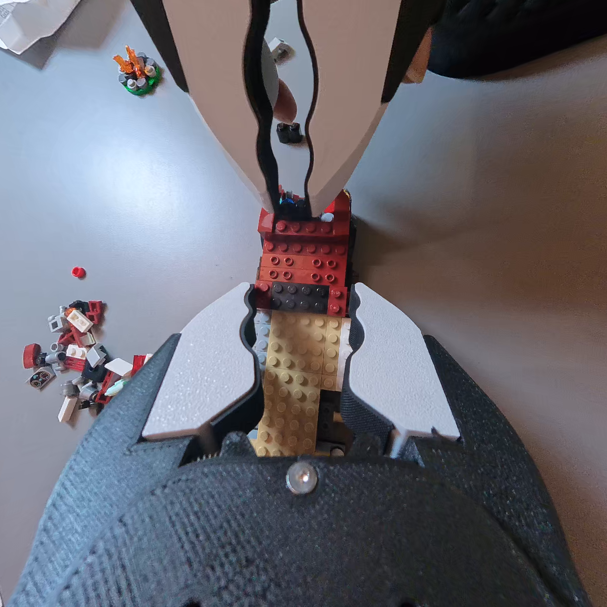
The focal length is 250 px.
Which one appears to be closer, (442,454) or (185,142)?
(442,454)

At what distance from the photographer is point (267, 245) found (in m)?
0.15

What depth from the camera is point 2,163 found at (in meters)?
0.22

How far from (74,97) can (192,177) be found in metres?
0.14

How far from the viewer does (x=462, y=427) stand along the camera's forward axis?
0.207 feet

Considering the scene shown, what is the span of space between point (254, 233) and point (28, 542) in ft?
0.84

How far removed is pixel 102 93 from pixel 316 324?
0.27 metres

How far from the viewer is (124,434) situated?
0.06 meters

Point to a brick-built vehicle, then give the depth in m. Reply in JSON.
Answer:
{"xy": [303, 262], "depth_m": 0.143}

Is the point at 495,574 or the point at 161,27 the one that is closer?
the point at 495,574

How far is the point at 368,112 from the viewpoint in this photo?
85mm

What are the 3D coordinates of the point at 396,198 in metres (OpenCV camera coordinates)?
(0.061, -0.069, 0.167)

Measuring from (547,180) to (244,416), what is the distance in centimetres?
21.2

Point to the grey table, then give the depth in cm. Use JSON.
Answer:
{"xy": [131, 180], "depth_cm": 19.9}

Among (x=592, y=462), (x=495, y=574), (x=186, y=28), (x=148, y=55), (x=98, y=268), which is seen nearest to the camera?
(x=495, y=574)

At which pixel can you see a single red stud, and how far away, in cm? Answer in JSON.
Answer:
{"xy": [78, 272], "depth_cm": 19.0}

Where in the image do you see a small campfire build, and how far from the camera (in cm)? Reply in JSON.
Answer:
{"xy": [139, 74], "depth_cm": 20.2}

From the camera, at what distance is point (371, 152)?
17.3 cm

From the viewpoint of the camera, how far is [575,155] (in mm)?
153

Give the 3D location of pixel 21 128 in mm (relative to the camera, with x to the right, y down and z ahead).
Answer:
(-246, -153, 223)

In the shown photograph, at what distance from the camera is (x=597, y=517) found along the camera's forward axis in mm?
128
